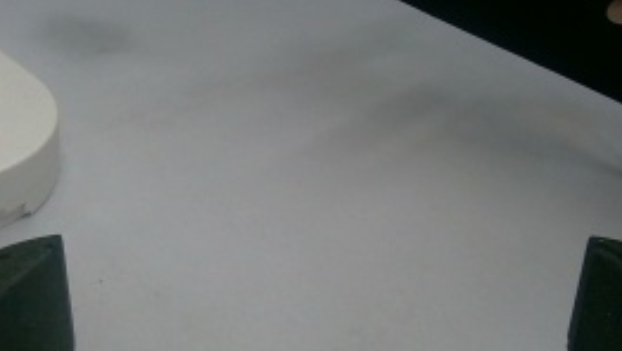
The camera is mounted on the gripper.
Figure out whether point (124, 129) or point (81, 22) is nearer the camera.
point (124, 129)
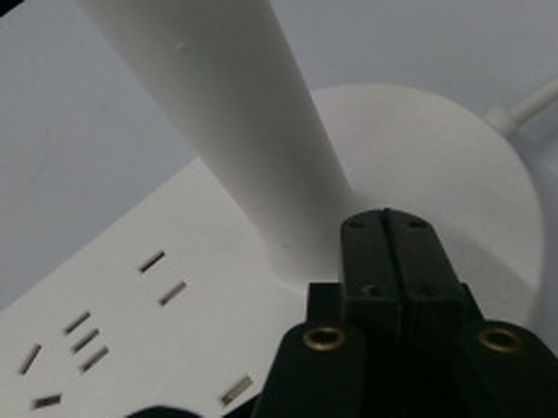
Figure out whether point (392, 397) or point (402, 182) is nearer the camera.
point (392, 397)
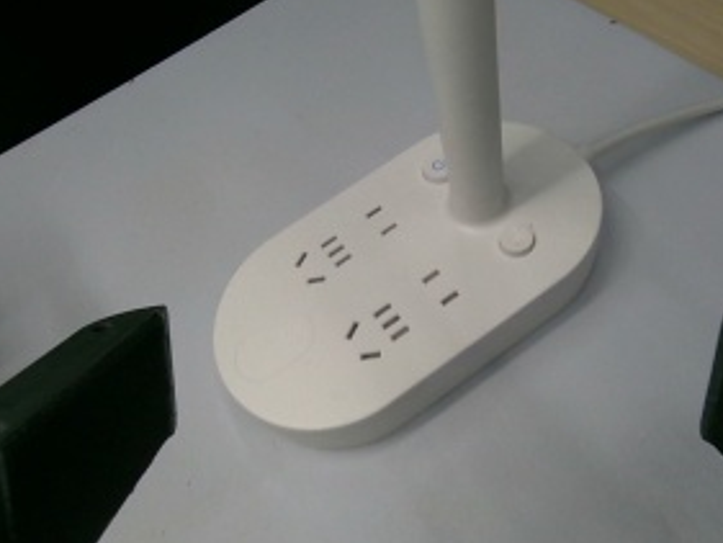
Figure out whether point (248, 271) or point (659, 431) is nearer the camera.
point (659, 431)
